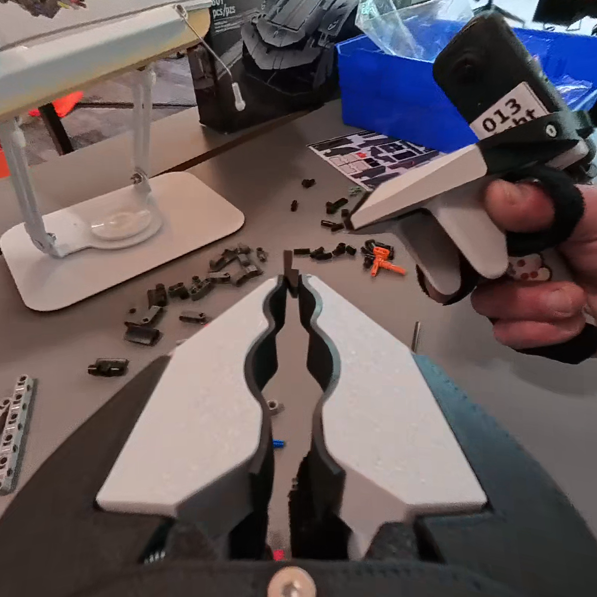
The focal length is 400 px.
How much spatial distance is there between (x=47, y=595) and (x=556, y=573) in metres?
0.069

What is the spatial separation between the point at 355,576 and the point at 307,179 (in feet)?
1.551

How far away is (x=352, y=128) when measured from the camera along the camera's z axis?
607 millimetres

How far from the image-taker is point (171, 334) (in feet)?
1.053

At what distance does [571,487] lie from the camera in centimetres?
22.7

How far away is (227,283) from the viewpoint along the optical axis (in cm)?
36.3

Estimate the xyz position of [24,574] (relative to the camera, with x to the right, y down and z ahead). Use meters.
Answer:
(-0.038, 0.038, 0.052)

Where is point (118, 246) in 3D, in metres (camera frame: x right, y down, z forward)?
(-0.181, -0.050, 0.395)

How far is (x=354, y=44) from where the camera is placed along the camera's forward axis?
579mm

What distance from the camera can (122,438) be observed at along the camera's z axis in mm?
72

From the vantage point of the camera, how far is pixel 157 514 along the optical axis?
6.0 cm

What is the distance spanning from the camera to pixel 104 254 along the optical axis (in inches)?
15.57

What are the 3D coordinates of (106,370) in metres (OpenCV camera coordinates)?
(-0.143, 0.054, 0.287)

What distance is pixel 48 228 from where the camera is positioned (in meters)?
0.430
